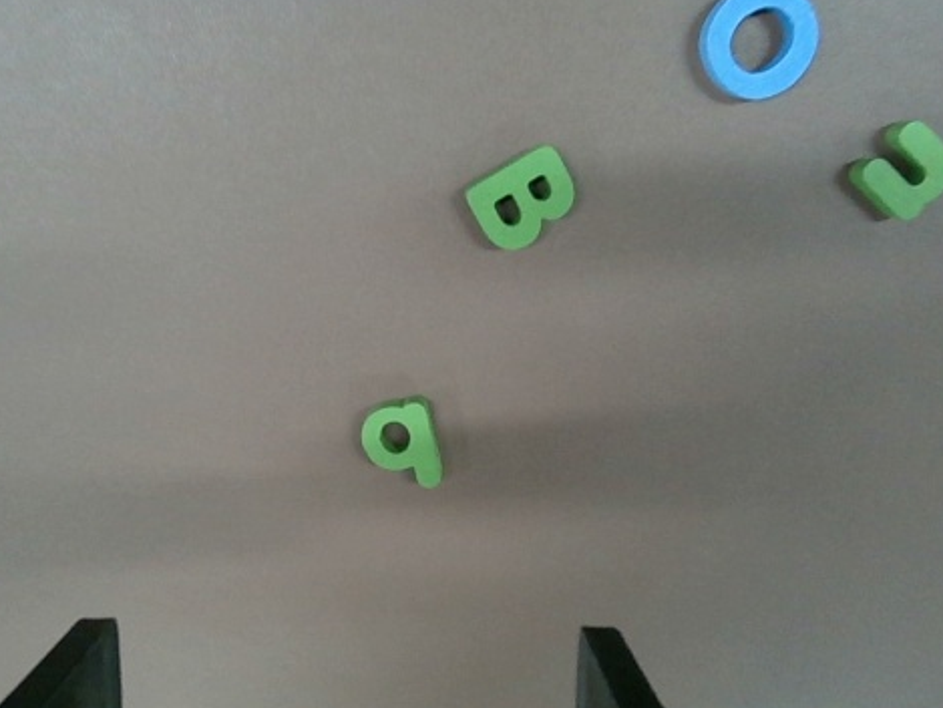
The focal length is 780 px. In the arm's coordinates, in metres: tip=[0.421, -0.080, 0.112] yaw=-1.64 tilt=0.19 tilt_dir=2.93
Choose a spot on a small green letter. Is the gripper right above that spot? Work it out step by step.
Small green letter: pixel (413, 451)
Spot straight below the gripper: (377, 457)
Gap right in the image: about 0.013 m
Gap up in the image: about 0.002 m
Image right, in the arm's axes = (cos(yaw), sin(yaw)) = (cos(-1.64), sin(-1.64)) = (-0.069, -0.998)
Image up, in the arm's axes = (-sin(yaw), cos(yaw)) = (0.998, -0.069)
Move = gap right * image right + gap up * image up = 0.013 * (-0.069, -0.998) + 0.002 * (0.998, -0.069) = (0.001, -0.013) m
Target = tip + move = (0.421, -0.080) + (0.001, -0.013) = (0.422, -0.093) m
Length of the move = sqrt(0.001^2 + (-0.013)^2) = 0.013 m
Lined up (within 0.02 m)? 0.013 < 0.02, so yes
